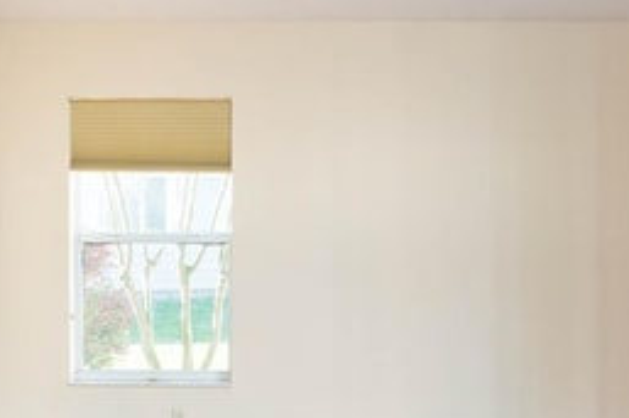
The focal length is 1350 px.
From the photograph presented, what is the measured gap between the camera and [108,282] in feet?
24.7

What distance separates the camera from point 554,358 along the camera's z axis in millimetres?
7071

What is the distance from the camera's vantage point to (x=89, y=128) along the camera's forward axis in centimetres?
747

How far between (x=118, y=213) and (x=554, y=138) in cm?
241

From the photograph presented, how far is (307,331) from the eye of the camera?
23.8 feet

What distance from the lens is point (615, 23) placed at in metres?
7.04

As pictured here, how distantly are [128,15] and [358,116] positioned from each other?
4.36ft

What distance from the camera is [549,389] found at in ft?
23.2

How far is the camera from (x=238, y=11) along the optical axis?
7.22 m

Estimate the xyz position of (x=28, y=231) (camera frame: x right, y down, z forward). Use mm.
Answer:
(-1527, 121, 7471)

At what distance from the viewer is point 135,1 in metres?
7.17

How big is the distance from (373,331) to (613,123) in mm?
1694

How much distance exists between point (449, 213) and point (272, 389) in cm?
134

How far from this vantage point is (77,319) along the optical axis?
7.52m

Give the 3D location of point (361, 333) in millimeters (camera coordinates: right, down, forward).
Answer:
(250, 668, 7216)

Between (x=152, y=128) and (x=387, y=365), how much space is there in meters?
1.80

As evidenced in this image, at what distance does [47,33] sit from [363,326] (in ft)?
7.59

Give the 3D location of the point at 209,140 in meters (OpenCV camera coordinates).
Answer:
(-0.56, -0.37, 7.38)
